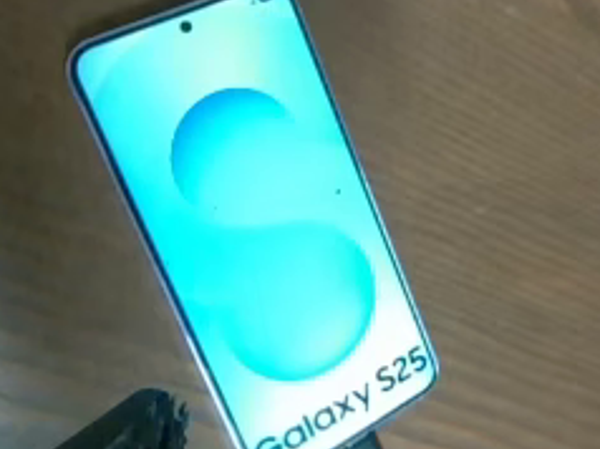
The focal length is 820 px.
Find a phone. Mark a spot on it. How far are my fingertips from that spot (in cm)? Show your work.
Where the fingertips would meet: pixel (414, 441), depth ≈ 9.5 cm
Phone: pixel (200, 84), depth ≈ 23.6 cm
Ahead = object depth - fingertip depth = 23.6 - 9.5 = 14.1 cm
Right of the fingertips ≈ -6.3 cm
Down from the fingertips ≈ -5.3 cm
Total distance = sqrt(ahead^2 + right^2 + down^2) = sqrt(14.1^2 + (-6.3)^2 + (-5.3)^2) = 16.3 cm
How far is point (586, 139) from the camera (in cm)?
32.2
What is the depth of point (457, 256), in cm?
29.3
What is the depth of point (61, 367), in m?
0.228
